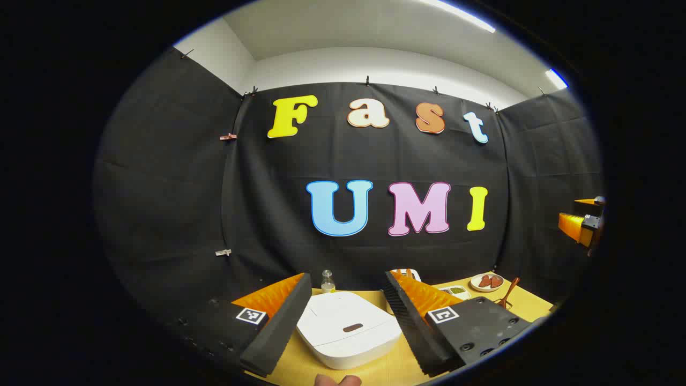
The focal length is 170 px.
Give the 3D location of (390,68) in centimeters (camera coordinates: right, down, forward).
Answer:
(34.9, -104.7, 88.3)

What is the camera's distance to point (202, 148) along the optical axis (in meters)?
0.622

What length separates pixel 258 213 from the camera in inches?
32.23

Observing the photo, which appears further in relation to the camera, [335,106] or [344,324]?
[335,106]

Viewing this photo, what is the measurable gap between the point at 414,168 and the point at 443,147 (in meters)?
0.258

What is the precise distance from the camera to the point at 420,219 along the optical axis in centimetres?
80.1

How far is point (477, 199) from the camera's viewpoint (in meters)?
0.795

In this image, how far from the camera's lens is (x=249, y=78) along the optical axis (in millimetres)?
889

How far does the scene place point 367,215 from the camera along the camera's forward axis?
0.813 metres

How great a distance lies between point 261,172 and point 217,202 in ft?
1.025

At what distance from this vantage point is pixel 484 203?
0.794 meters

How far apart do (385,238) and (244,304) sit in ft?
2.605

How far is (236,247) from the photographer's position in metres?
0.785

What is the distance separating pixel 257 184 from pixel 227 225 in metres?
0.318

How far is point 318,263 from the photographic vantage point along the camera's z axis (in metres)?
0.800

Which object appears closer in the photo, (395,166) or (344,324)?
(344,324)

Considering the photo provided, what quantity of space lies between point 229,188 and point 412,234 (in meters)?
1.019

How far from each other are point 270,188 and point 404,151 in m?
0.728

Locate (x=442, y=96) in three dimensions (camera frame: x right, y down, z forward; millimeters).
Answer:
(688, -782, 847)

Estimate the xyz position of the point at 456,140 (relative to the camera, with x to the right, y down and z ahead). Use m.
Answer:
(0.687, -0.382, 0.824)

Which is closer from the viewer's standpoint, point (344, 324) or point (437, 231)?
point (344, 324)
